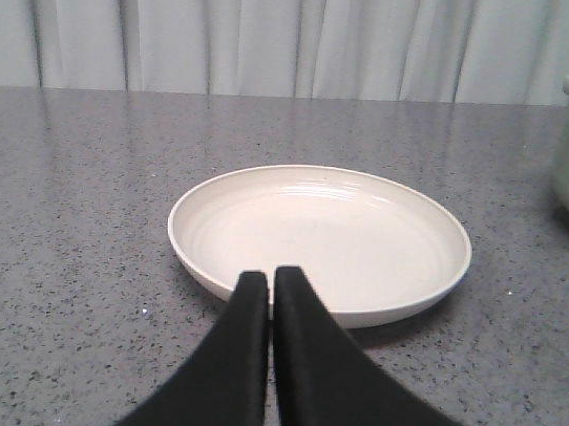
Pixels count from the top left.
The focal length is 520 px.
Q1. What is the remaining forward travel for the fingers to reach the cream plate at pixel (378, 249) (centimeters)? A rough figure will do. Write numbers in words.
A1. twenty-two centimetres

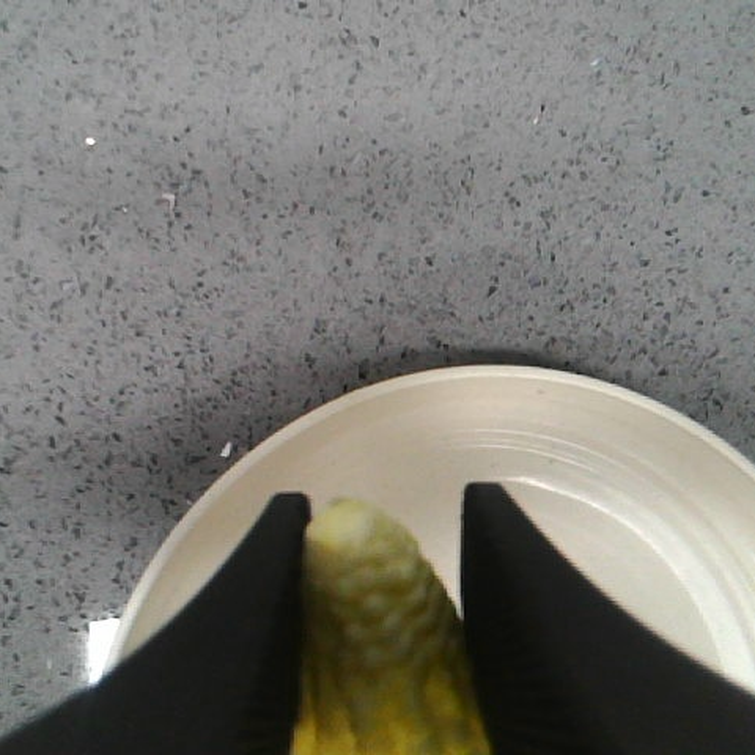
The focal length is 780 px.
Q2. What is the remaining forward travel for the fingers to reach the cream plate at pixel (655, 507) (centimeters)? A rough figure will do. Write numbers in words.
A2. eight centimetres

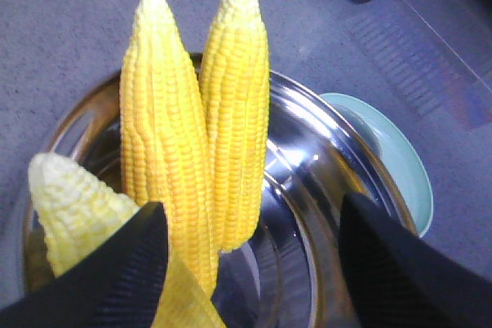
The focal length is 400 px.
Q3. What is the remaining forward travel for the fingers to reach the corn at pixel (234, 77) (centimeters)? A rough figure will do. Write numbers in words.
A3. fourteen centimetres

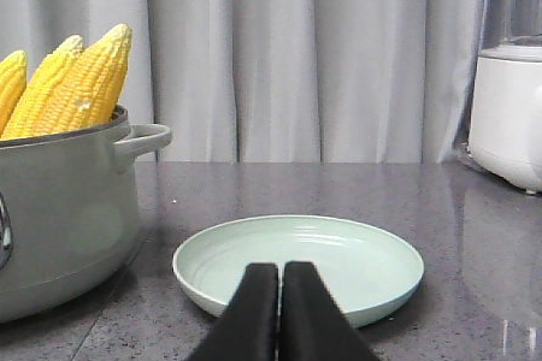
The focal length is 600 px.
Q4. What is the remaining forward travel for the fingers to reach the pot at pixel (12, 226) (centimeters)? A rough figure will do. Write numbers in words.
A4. twenty-five centimetres

